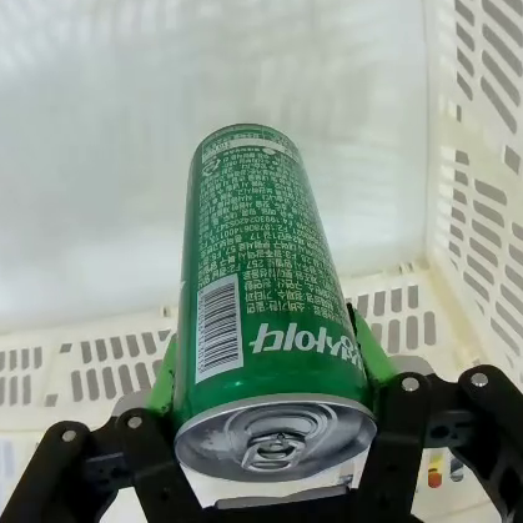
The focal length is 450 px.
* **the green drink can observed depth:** 0.12 metres
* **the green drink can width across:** 0.05 metres
